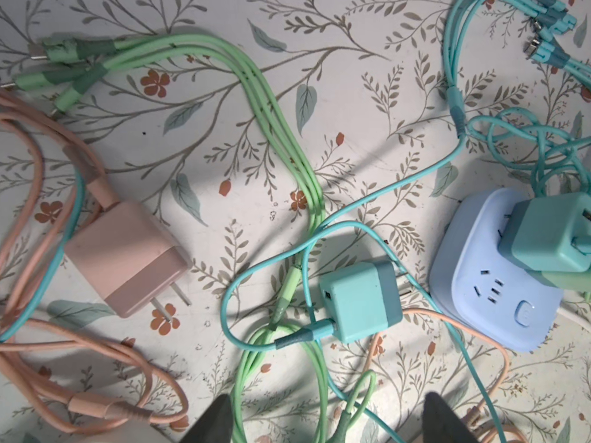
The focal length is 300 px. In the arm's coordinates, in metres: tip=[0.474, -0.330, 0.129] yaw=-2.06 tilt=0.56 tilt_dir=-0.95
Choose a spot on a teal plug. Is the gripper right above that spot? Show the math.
Teal plug: pixel (360, 293)
Spot straight below the gripper: (283, 336)
Error right in the image ≈ 0.047 m
Error up in the image ≈ 0.023 m
Image right, in the arm's axes = (cos(yaw), sin(yaw)) = (cos(-2.06), sin(-2.06)) = (-0.470, -0.883)
Image up, in the arm's axes = (-sin(yaw), cos(yaw)) = (0.883, -0.470)
Move = error right × image right + error up × image up = 0.047 × (-0.470, -0.883) + 0.023 × (0.883, -0.470) = (-0.002, -0.052) m
Goal = tip + move = (0.474, -0.330) + (-0.002, -0.052) = (0.472, -0.382) m
Distance to move = √((-0.002)² + (-0.052)²) = 0.052 m
Lined up (within 0.02 m)? 0.052 ≥ 0.02, so no
